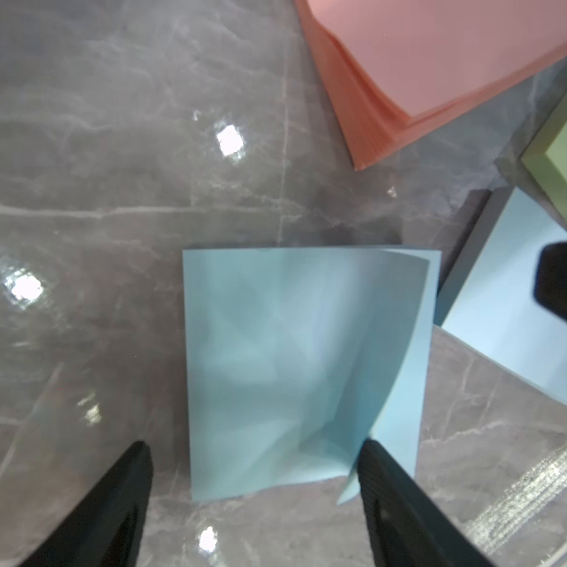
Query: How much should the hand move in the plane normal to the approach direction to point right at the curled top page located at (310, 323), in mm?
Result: Shift 17 mm right and 31 mm up.
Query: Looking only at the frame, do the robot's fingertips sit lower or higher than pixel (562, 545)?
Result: In the frame, the robot's fingertips appear higher than pixel (562, 545).
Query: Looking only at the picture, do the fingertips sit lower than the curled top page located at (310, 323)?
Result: Yes.
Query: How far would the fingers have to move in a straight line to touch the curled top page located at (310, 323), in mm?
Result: Around 41 mm, I'd say.
